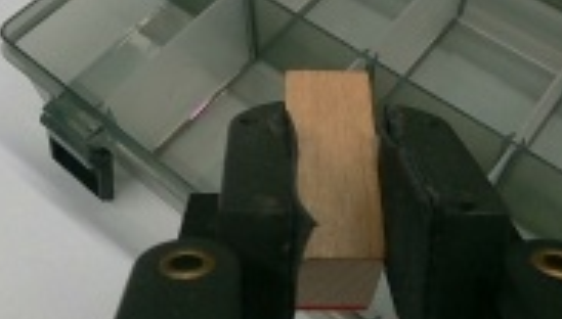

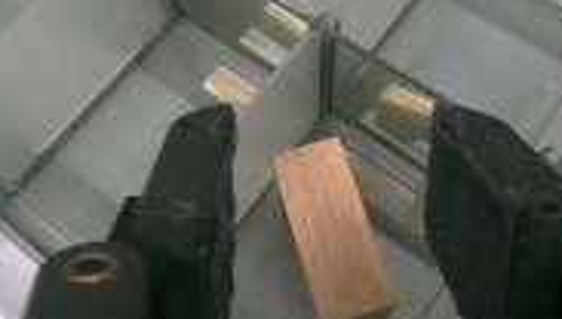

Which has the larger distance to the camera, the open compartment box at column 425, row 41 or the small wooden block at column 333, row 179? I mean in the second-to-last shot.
the open compartment box

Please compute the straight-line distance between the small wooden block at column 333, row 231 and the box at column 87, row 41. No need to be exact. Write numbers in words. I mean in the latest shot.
seven centimetres

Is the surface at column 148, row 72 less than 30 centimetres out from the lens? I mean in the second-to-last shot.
yes

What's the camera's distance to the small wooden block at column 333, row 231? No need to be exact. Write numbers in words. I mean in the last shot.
thirteen centimetres

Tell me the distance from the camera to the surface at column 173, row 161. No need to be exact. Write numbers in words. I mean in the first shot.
twenty-three centimetres

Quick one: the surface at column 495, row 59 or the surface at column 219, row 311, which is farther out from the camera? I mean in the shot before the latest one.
the surface at column 495, row 59

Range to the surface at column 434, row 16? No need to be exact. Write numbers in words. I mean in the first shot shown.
twenty-three centimetres

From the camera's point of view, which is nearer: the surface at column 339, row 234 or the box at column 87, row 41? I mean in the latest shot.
the surface at column 339, row 234

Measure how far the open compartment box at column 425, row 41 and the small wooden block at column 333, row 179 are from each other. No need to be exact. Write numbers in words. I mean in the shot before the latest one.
sixteen centimetres

